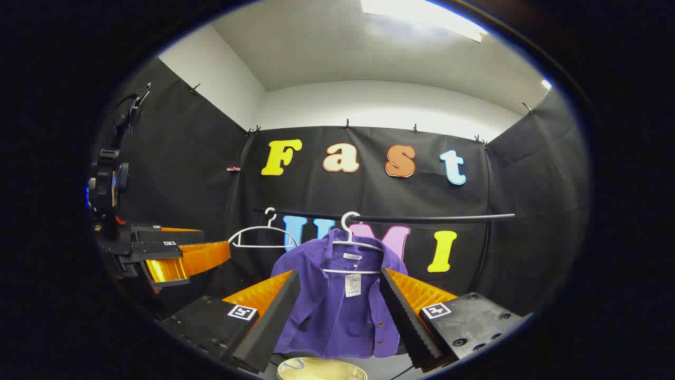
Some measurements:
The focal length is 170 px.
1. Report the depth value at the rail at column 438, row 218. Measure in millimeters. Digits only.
325
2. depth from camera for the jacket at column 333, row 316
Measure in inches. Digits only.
15.1
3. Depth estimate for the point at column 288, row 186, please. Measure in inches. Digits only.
41.1
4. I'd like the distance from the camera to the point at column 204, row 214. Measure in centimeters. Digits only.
83.1
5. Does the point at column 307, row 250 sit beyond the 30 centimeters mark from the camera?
Yes.
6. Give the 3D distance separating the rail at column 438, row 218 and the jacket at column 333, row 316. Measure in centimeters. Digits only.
43.5
